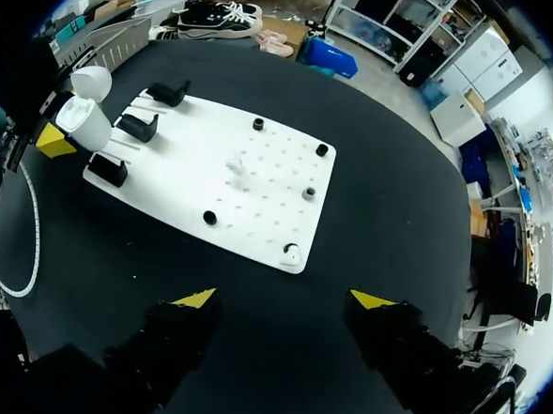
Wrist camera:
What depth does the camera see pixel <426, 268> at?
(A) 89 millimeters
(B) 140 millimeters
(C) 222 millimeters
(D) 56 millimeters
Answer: (C) 222 millimeters
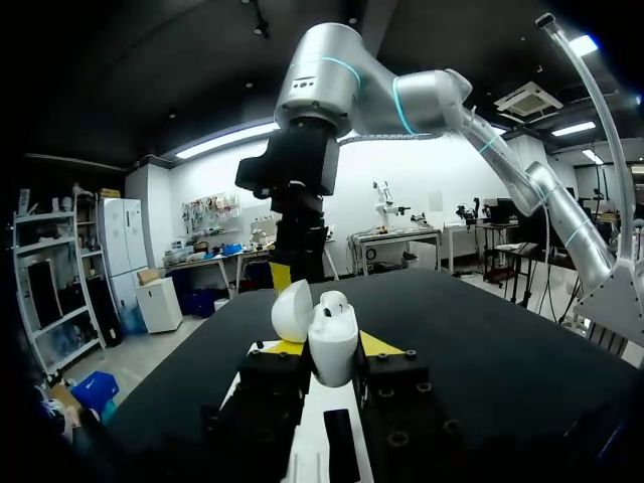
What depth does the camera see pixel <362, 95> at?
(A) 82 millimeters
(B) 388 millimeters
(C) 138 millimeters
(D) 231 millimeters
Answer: (D) 231 millimeters
